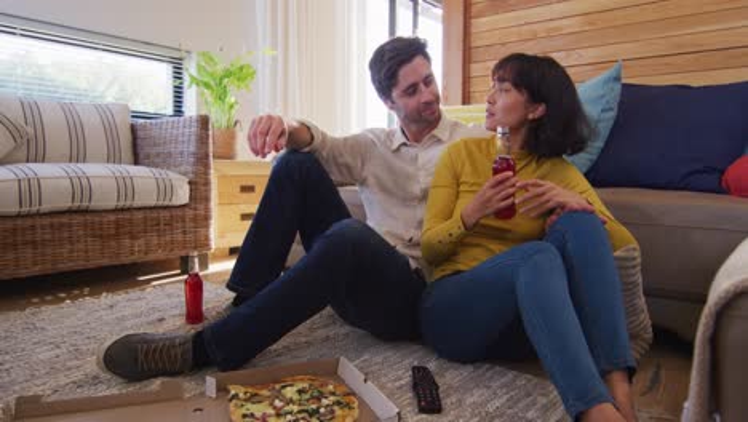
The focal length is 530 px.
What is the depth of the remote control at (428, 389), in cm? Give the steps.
Edge pixels: (421, 365), (429, 414)
Physical span across the line of sight ≈ 9.9 cm
Span in the image = √((429 − 421)² + (414 − 365)²) = 50 px
Depth = focal length × physical span ÷ span in the image = 530 × 9.9 ÷ 50 = 104.9 cm
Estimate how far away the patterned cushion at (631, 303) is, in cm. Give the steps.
Edge pixels: (626, 247), (645, 354)
Physical span across the line of sight ≈ 22.2 cm
Span in the image = √((645 − 626)² + (354 − 247)²) = 109 px
Depth = focal length × physical span ÷ span in the image = 530 × 22.2 ÷ 109 = 107.9 cm
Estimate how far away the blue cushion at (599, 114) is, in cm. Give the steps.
Edge pixels: (598, 75), (585, 173)
Physical span across the line of sight ≈ 32.8 cm
Span in the image = √((598 − 585)² + (173 − 75)²) = 99 px
Depth = focal length × physical span ÷ span in the image = 530 × 32.8 ÷ 99 = 175.6 cm
